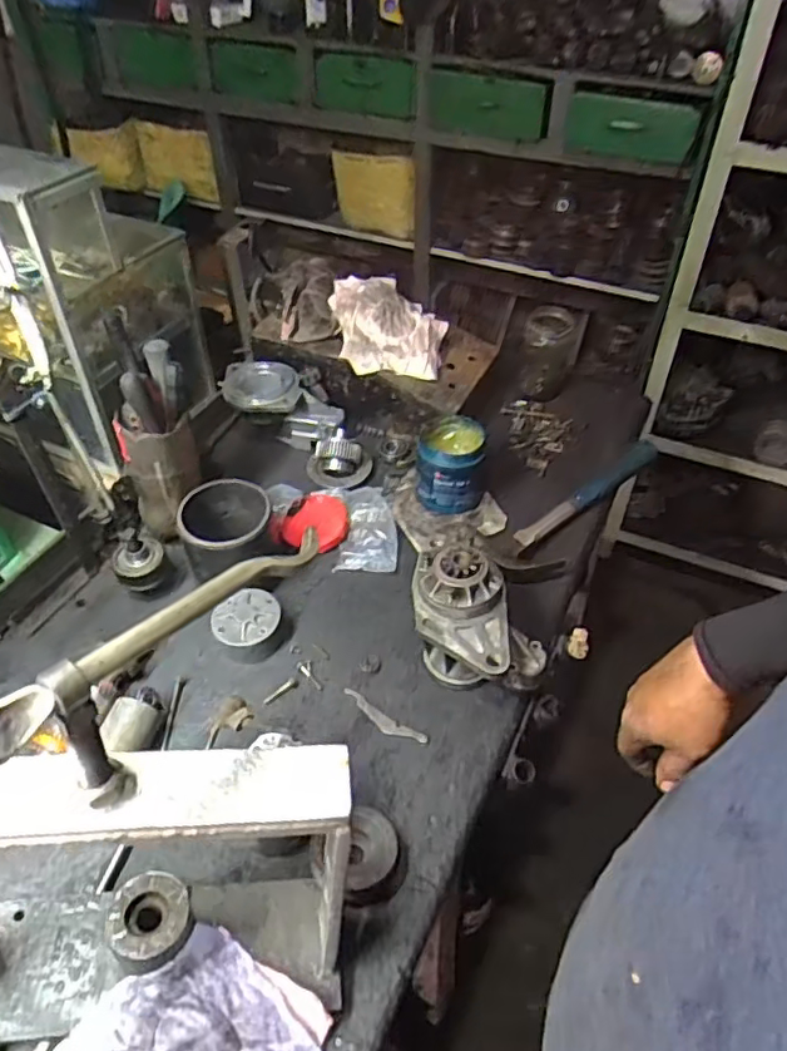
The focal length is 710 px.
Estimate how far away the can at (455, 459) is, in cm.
96.4
